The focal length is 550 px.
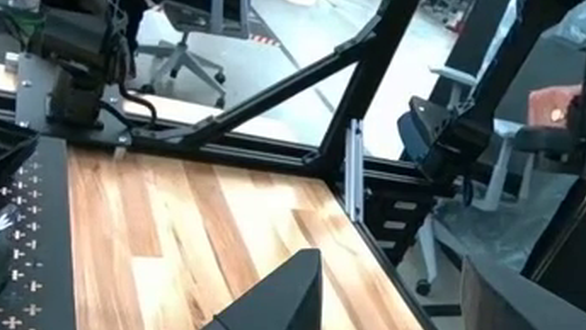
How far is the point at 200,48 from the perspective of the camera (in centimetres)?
351.5

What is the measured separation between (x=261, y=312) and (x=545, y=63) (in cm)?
253.7

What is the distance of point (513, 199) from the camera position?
2226 millimetres

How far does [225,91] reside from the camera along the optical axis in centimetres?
311.6

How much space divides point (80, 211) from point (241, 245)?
0.17 metres

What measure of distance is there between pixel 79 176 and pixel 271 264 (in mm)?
239

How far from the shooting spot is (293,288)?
0.09m

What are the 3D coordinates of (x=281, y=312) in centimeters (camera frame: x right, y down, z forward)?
(-0.1, 2.0, 7.6)

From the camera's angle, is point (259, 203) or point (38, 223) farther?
point (259, 203)

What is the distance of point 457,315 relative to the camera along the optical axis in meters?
2.29

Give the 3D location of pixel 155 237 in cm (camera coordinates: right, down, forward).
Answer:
(-14.4, 7.8, 60.5)

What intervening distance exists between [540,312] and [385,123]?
3014mm

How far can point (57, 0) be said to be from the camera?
330 millimetres

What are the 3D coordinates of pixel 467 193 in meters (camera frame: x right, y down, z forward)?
(0.733, 0.118, 2.245)

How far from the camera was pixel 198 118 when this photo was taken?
84.0cm

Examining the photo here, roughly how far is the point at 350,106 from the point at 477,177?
1.53 metres

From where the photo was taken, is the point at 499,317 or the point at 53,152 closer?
the point at 499,317

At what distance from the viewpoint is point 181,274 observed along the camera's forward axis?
568mm

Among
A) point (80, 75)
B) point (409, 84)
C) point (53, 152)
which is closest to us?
point (53, 152)

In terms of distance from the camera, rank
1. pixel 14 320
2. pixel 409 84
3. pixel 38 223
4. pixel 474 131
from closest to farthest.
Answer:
pixel 14 320, pixel 38 223, pixel 474 131, pixel 409 84

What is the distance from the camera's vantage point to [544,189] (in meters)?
2.34

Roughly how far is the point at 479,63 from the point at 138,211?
2400 mm

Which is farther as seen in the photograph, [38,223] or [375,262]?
[375,262]
